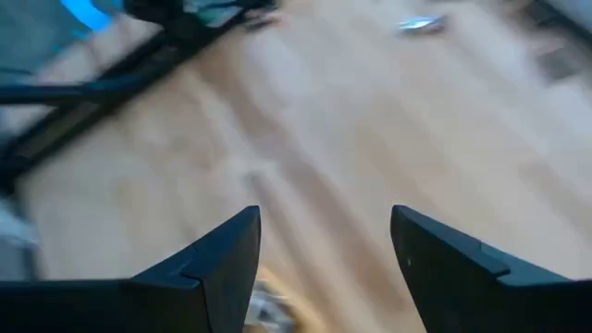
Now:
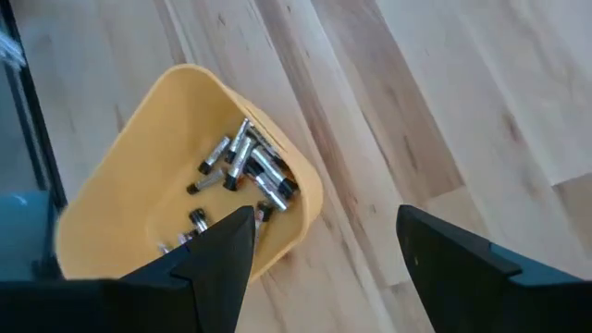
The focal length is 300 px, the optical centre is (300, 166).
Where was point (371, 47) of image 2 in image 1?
[337, 214]
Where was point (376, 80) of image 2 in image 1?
[345, 236]
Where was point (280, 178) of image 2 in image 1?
[286, 318]
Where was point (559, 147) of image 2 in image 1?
hidden
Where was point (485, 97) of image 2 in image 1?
hidden
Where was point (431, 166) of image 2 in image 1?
[393, 292]
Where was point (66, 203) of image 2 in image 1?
out of view
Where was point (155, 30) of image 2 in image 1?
[169, 207]
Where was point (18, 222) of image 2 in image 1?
out of view
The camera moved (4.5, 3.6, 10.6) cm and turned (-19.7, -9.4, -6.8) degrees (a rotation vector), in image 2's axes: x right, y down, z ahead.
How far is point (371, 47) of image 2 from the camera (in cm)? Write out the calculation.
Same point in image 1: (337, 214)
Lens distortion: small
With the camera's turn undone = (337, 214) rotated by (19.7, 9.4, 6.8) degrees = (389, 117)
Parallax in y = 117 - 47 = 70 px
Pixels from centre = 117 - 166 = -49 px
Depth = (focal length * move down - pixels from centre * move ahead) / parallax = (300 * 3.6 - (-49) * 10.6) / 70 = (1080 - (-519.4)) / 70 = 1599.4 / 70 = 22.8 cm
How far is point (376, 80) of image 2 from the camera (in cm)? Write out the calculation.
Same point in image 1: (345, 236)
Lens distortion: small
With the camera's turn undone = (345, 236) rotated by (19.7, 9.4, 6.8) degrees = (393, 140)
Parallax in y = 140 - 80 = 60 px
Pixels from centre = 140 - 166 = -26 px
Depth = (focal length * move down - pixels from centre * move ahead) / parallax = (300 * 3.6 - (-26) * 10.6) / 60 = (1080 - (-275.6)) / 60 = 1355.6 / 60 = 22.6 cm
